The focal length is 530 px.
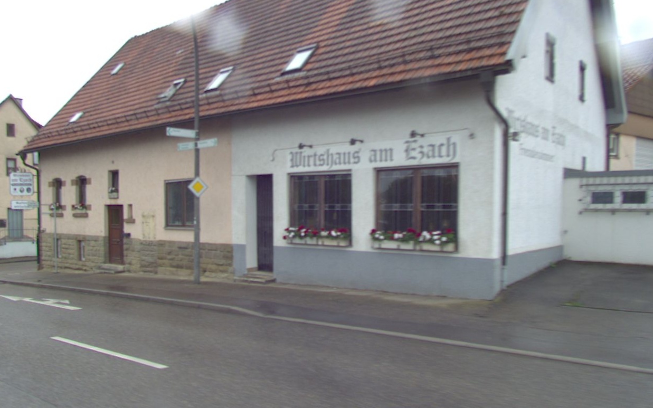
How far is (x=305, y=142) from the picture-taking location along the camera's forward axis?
1328 cm

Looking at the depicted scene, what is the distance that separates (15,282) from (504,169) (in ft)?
55.6

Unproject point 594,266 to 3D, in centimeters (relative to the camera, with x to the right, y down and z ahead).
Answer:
(672, 156, 1378)

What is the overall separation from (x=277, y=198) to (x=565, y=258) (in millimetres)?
7674

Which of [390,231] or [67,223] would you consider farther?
[67,223]

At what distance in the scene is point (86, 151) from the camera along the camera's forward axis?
793 inches

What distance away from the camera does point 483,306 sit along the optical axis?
10.0 metres

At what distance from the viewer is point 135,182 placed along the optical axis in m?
18.0

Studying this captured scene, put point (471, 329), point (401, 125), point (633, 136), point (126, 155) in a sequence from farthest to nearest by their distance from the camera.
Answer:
point (633, 136) → point (126, 155) → point (401, 125) → point (471, 329)

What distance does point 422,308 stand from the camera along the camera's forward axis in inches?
415

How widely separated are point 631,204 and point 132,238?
49.2ft

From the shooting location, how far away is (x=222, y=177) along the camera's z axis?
49.9 ft

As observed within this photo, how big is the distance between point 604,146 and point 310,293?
11.7 metres

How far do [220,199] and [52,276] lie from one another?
31.2 feet

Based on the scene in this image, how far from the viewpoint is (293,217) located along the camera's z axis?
1372cm

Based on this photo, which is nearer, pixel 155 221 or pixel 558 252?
pixel 558 252

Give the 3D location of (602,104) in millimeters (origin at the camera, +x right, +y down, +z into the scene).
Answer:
(8713, -3063, 17730)

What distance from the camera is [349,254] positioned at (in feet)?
41.0

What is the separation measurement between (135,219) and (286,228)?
23.1ft

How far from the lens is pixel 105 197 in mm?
19206

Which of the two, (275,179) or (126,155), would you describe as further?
(126,155)

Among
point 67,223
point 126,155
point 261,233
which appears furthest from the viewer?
point 67,223

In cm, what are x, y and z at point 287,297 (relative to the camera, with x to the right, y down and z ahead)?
(-87, 202, 1151)
